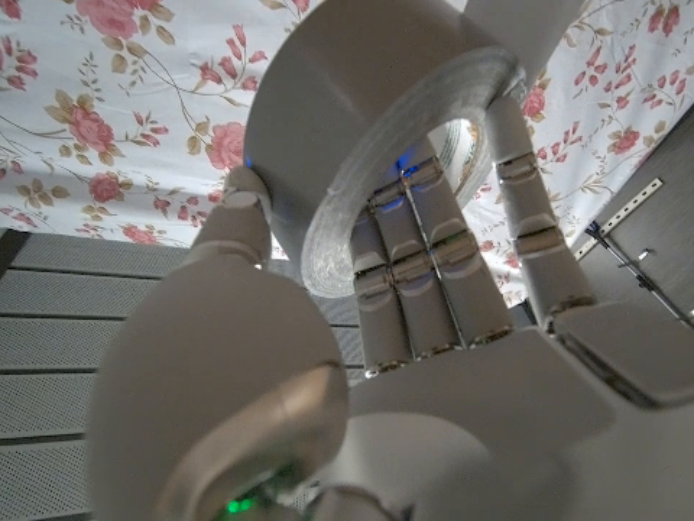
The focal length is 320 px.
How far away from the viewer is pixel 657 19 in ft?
1.69

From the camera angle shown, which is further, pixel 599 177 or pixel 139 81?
pixel 599 177

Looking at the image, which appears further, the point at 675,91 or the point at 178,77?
the point at 675,91

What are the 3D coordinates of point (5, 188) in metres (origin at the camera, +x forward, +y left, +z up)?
(0.532, 0.520, 0.100)

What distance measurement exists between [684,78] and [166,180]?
0.96 meters

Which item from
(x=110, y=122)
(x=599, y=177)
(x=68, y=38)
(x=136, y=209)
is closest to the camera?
(x=68, y=38)

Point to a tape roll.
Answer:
[375,130]

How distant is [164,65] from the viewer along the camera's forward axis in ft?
1.52

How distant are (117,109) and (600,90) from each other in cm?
80.6

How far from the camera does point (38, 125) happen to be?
0.49 m

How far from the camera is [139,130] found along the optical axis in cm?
50.6

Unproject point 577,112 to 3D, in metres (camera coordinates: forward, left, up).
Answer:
(0.593, -0.442, 0.260)

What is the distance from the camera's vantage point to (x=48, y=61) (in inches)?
17.54

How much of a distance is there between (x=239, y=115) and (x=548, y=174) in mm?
616

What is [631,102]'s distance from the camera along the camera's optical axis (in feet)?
1.95

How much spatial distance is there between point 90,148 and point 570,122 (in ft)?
2.71

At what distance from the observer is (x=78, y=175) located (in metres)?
0.53

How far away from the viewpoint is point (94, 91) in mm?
471
